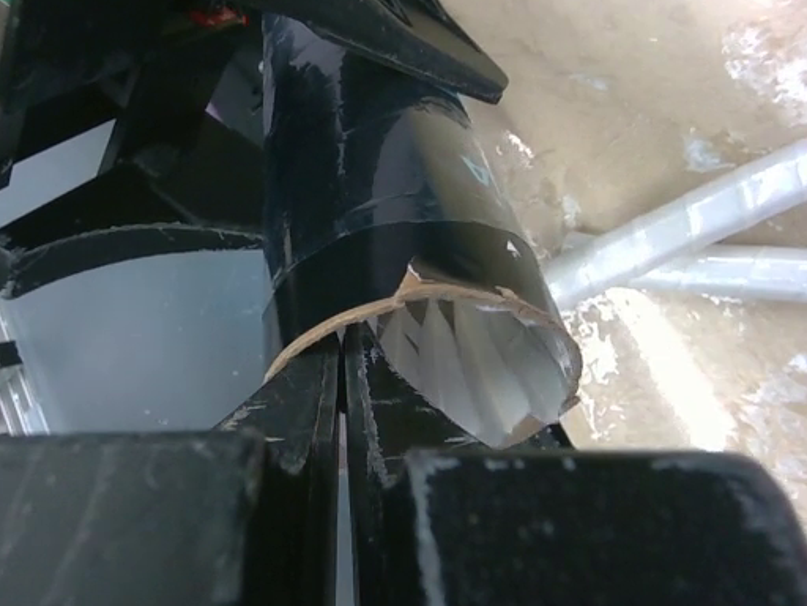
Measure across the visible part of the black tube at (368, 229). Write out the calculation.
Real size: about 5.9 cm
Endpoints: (265, 229), (520, 229)
Size in the image = 520 - 265 = 255 px
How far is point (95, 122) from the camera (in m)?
0.190
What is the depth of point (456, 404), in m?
0.150
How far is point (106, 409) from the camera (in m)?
0.600
